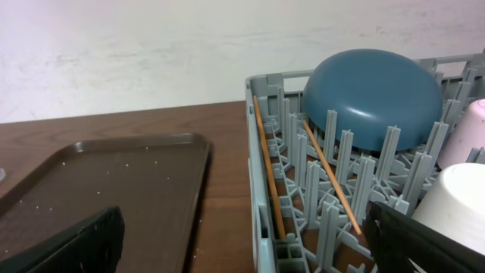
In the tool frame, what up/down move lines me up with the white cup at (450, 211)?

down: 50 mm

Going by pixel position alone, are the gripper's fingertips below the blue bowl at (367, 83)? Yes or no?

yes

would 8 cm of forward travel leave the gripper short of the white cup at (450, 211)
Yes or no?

no

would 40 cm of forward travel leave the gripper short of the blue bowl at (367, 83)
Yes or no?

no

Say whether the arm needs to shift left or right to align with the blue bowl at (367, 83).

right

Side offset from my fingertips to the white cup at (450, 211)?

right: 150 mm

